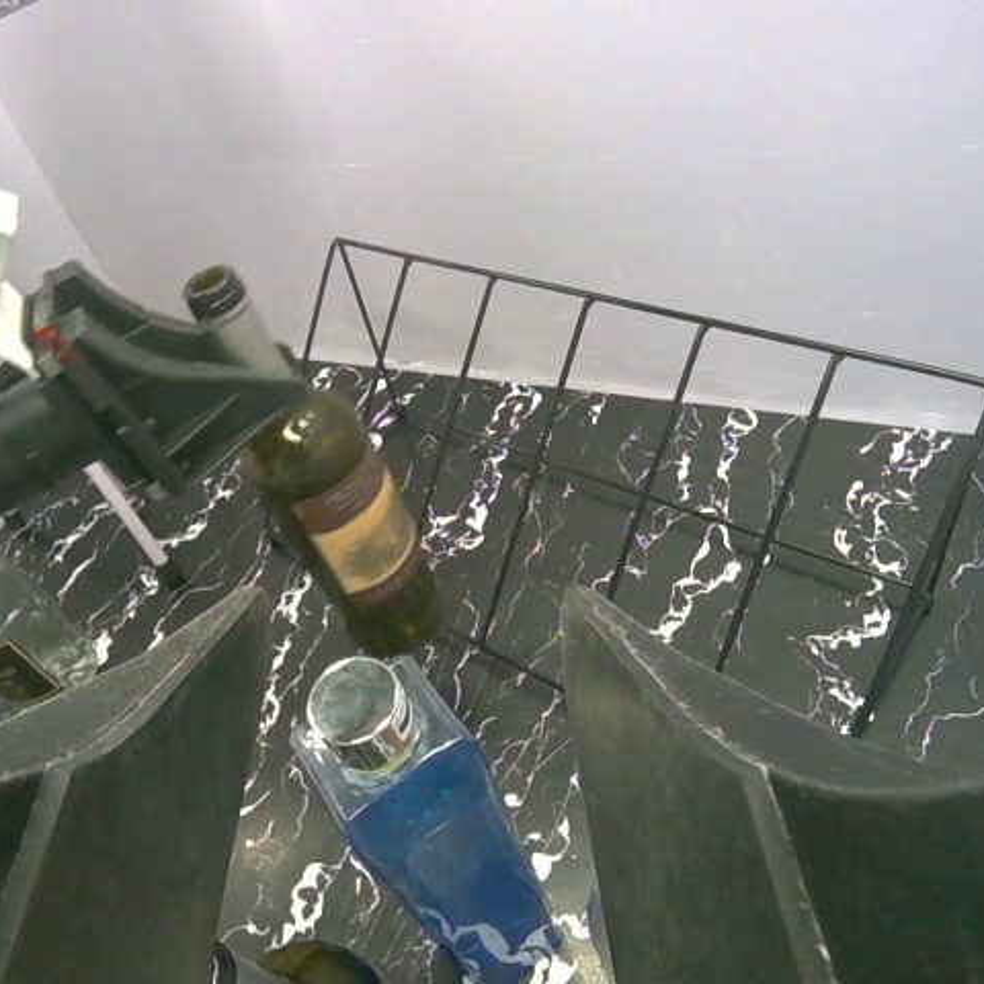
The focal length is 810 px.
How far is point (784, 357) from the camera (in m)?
0.70
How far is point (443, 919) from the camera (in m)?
0.36
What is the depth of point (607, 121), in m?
0.61
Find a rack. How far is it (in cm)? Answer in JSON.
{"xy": [919, 593], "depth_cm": 56.8}
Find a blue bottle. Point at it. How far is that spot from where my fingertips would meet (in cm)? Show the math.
Where the fingertips would meet: at (413, 607), depth ~ 14.9 cm
Blue bottle: at (400, 773), depth ~ 28.9 cm
Forward = object depth - fingertip depth = 28.9 - 14.9 = 14.0 cm
Right of the fingertips ~ -0.6 cm
Down from the fingertips ~ 7.9 cm
Straight-line distance = sqrt(forward**2 + right**2 + down**2) = sqrt(14.0**2 + (-0.6)**2 + 7.9**2) = 16.1 cm
